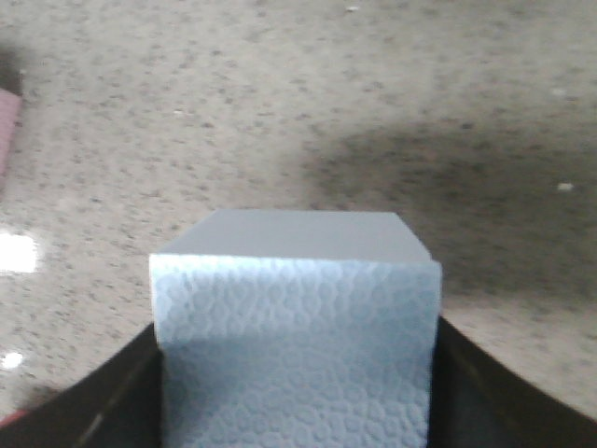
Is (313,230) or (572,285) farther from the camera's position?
(572,285)

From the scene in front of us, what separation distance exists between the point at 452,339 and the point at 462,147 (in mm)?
112

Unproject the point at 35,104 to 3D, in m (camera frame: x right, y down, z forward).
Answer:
(-0.125, -0.053, 0.224)

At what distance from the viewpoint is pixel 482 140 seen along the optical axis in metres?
0.184

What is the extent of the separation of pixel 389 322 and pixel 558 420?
0.111 ft

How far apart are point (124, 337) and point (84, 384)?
15.7 cm

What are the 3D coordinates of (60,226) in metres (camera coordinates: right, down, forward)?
(-0.116, 0.006, 0.227)

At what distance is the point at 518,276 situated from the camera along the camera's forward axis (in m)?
0.185

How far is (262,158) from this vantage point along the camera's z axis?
0.202m

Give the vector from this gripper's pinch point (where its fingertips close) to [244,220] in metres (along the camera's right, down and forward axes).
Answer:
(-0.017, -0.030, 0.012)

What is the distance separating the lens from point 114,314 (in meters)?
0.226

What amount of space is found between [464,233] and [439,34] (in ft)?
0.263

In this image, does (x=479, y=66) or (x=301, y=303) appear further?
(x=479, y=66)

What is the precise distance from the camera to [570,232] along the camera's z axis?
0.180 meters

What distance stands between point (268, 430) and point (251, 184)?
0.122 meters

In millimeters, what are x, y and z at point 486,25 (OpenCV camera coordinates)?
(74, -73, 180)

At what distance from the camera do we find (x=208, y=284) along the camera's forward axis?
95 millimetres

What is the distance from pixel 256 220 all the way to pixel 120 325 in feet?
0.434

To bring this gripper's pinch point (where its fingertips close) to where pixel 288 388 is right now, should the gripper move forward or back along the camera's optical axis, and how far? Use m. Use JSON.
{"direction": "back", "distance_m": 0.019}

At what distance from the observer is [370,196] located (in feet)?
0.639

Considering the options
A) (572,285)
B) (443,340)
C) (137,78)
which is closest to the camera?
(443,340)

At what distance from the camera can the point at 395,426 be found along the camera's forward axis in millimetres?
97

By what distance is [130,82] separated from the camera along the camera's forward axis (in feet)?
0.697

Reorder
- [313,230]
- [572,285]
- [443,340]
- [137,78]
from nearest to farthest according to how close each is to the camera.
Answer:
[443,340], [313,230], [572,285], [137,78]

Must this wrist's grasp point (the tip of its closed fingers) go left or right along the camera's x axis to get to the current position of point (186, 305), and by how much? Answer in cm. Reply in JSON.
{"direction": "left", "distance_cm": 2.6}

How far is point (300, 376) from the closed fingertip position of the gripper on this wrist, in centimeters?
2.0

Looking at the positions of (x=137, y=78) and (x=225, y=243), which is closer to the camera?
(x=225, y=243)
